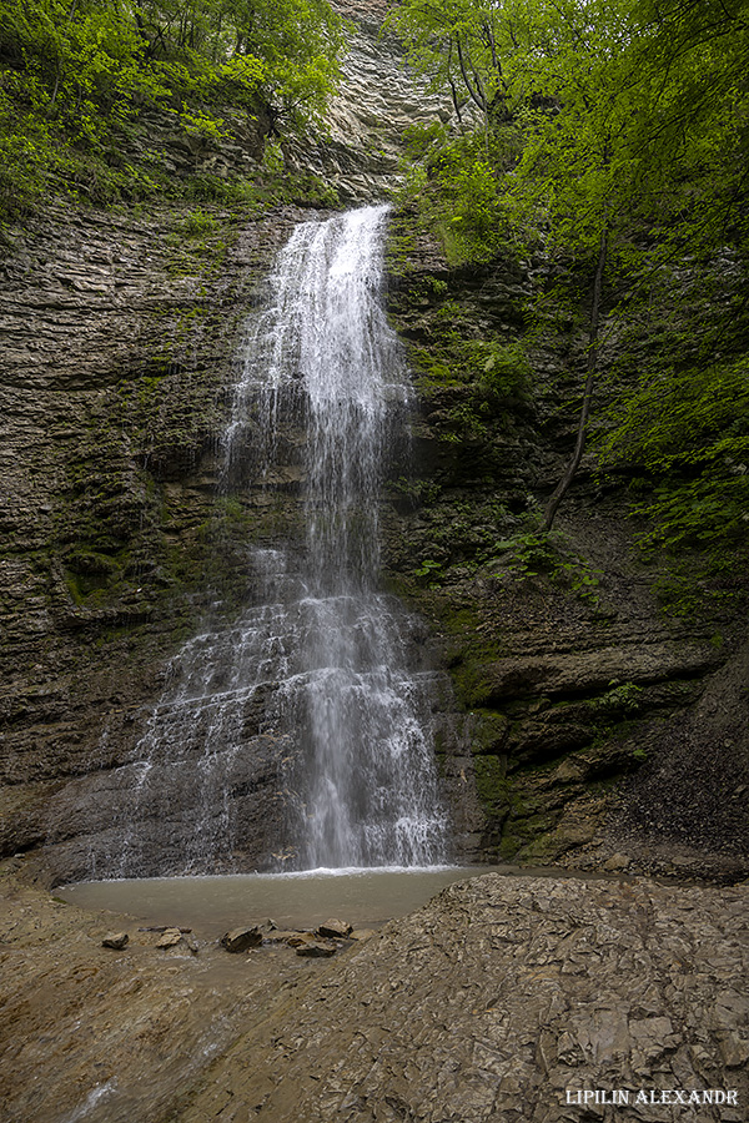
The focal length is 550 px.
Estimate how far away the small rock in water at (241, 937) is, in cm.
293.6
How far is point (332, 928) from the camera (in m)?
2.945
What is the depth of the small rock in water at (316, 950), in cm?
274.4
